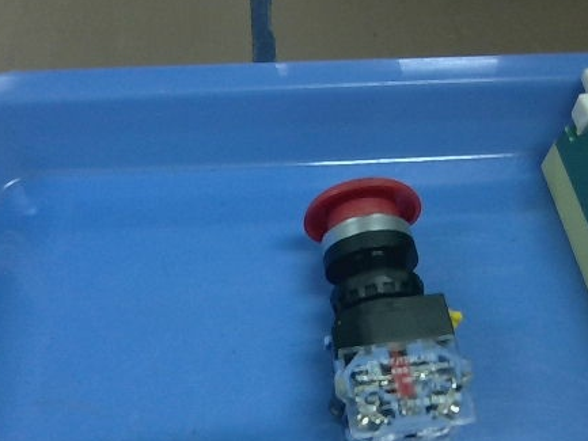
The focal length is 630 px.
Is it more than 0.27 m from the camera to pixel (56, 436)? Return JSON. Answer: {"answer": false}
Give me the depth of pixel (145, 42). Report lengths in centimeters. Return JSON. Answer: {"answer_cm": 27.9}
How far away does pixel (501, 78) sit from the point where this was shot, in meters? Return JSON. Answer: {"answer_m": 0.222}
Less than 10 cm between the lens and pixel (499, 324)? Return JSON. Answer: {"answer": false}
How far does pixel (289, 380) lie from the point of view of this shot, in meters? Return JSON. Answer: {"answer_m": 0.187}
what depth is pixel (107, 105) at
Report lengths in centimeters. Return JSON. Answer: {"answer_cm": 21.9}
